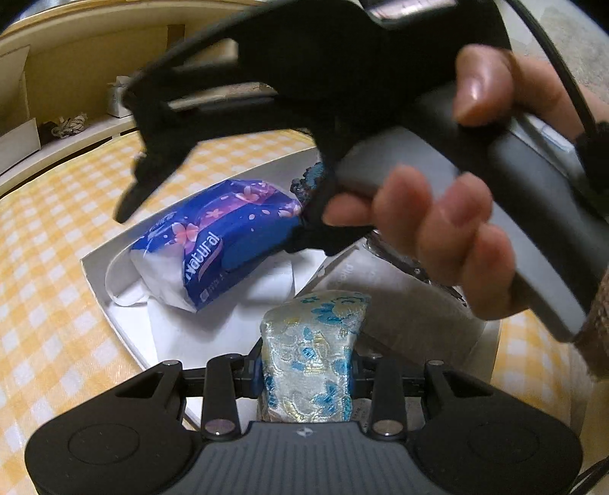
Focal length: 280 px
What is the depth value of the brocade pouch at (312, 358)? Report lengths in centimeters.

About 11.0 centimeters.

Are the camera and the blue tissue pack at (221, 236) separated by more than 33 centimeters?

No

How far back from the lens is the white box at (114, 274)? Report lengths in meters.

That's 0.198 meters.

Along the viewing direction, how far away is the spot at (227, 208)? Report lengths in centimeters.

I'd say 19.4 centimeters.

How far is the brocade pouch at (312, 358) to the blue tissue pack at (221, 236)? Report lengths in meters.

I get 0.105 meters.

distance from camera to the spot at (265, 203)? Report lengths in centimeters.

I'd say 20.3 centimeters.

